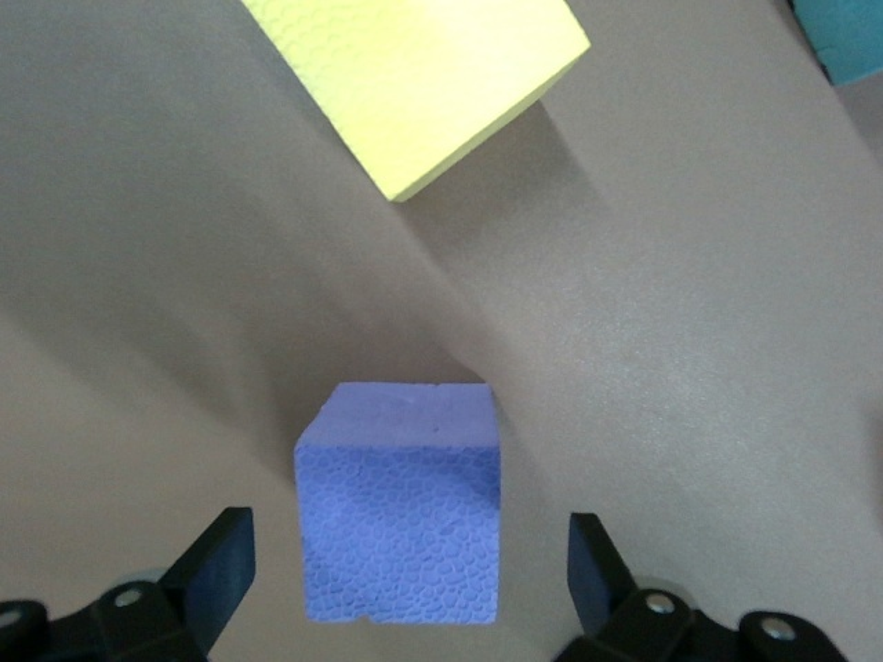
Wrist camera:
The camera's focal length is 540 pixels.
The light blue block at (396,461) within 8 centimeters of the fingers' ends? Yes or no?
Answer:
yes
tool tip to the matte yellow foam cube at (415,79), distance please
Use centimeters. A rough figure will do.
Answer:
about 13 centimeters
